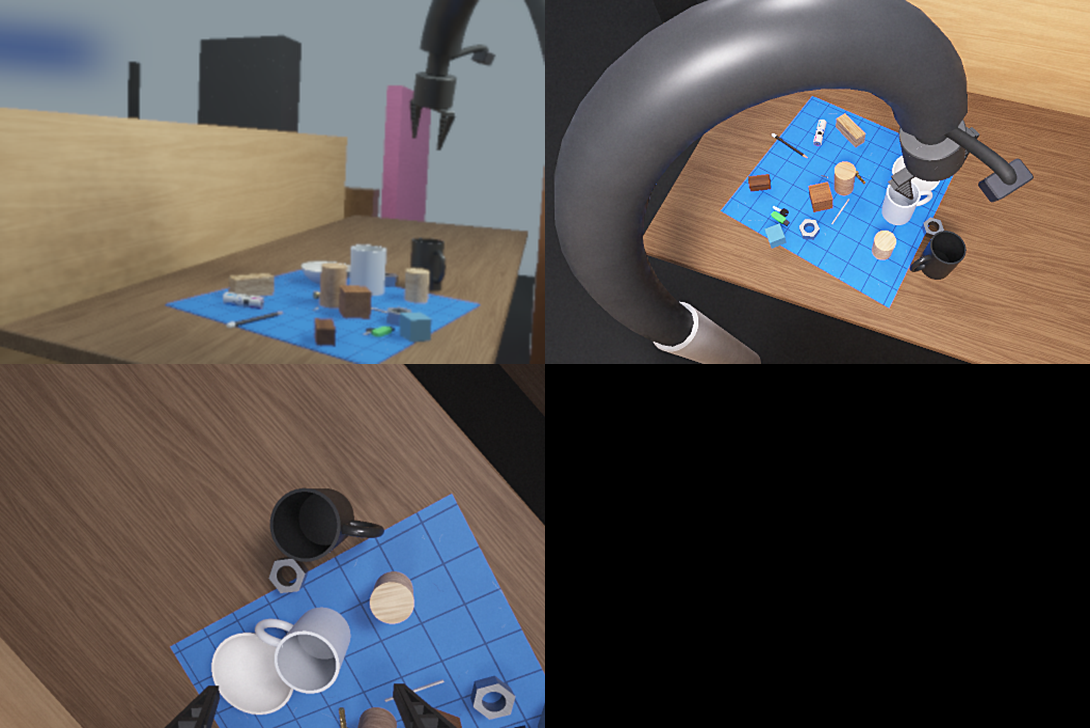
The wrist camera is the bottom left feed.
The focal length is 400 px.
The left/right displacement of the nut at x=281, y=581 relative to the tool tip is 2 centimeters left.
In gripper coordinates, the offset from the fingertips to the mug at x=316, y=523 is 2 centimeters right, 2 centimeters up and 30 centimeters forward.
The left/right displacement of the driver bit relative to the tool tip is 14 centimeters right.
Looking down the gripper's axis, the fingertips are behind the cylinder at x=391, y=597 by 22 centimeters.
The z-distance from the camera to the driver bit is 47 centimeters.
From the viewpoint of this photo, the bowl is 52 centimeters away.
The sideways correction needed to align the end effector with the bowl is 6 centimeters left.
